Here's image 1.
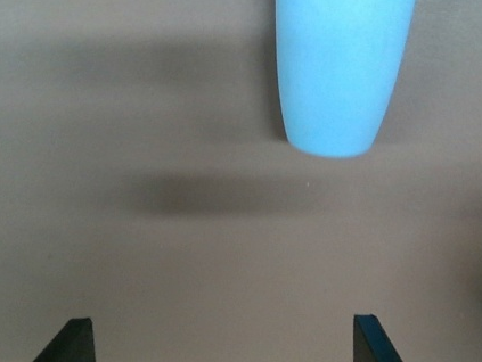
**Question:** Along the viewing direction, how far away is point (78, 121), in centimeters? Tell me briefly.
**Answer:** The camera depth at point (78, 121) is 31.4 cm.

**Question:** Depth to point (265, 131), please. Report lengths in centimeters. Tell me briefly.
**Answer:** Along the camera's viewing axis, point (265, 131) is 30.5 cm out.

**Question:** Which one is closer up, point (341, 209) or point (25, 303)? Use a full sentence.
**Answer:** Point (341, 209) and point (25, 303) differ in depth, and the closer of them is point (341, 209).

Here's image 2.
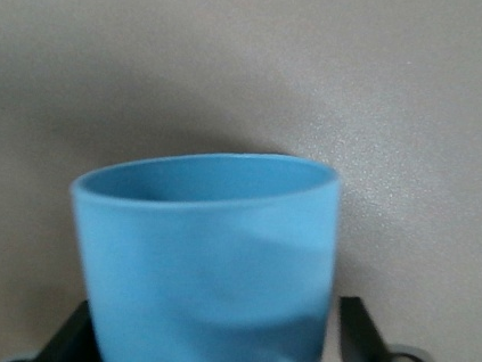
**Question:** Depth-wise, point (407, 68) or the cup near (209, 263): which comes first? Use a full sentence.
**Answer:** Out of point (407, 68) and the cup near (209, 263), closest to the camera is the cup near (209, 263).

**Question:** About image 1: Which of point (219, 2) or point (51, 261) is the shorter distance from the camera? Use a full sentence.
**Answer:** Out of point (219, 2) and point (51, 261), closest to the camera is point (219, 2).

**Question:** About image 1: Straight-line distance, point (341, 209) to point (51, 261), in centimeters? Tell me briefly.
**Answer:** The distance separating point (341, 209) and point (51, 261) is roughly 23.1 cm.

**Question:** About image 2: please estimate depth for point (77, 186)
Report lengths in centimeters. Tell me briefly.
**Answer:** Point (77, 186) has a depth from the camera of 13.7 cm.

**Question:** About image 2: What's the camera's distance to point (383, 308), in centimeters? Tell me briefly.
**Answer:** Point (383, 308) is at a depth of 17.8 cm.

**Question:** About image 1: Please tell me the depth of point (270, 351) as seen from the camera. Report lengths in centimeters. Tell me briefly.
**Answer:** The z-distance from the camera to point (270, 351) is 37.2 cm.

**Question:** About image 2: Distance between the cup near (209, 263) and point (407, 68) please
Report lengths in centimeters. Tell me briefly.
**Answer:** The cup near (209, 263) and point (407, 68) are 11.3 cm apart.

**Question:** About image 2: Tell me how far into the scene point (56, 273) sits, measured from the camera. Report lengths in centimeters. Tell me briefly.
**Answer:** Point (56, 273) has a depth from the camera of 17.7 cm.

